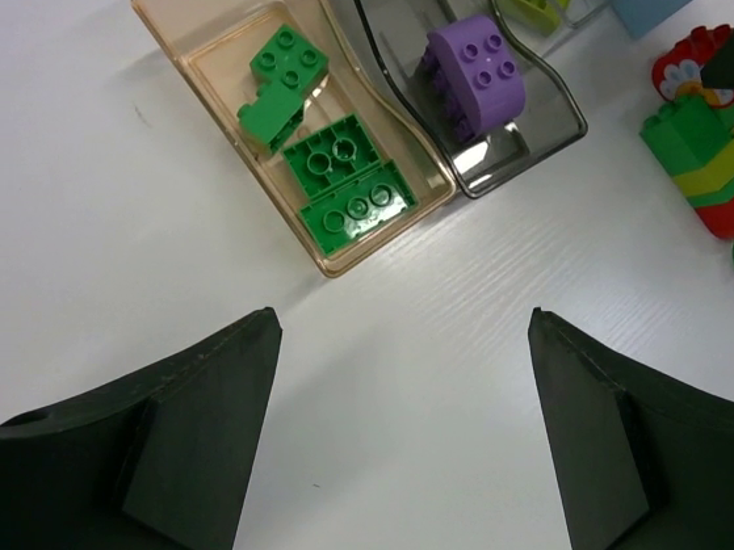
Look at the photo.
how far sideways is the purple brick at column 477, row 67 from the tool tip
Right by 3.6 cm

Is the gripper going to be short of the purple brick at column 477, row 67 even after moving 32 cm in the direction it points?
No

